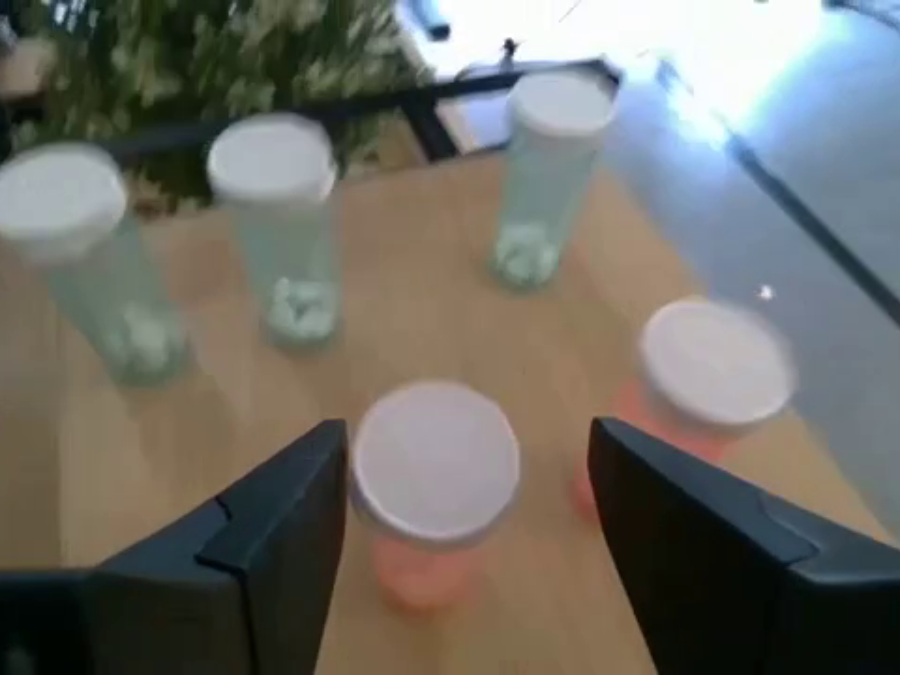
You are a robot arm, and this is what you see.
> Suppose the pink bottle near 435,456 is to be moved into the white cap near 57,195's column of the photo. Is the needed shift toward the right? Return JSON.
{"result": "no"}
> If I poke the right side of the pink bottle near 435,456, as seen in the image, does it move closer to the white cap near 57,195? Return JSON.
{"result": "yes"}
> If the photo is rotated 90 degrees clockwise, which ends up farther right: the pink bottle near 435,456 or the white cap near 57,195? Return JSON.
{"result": "the white cap"}
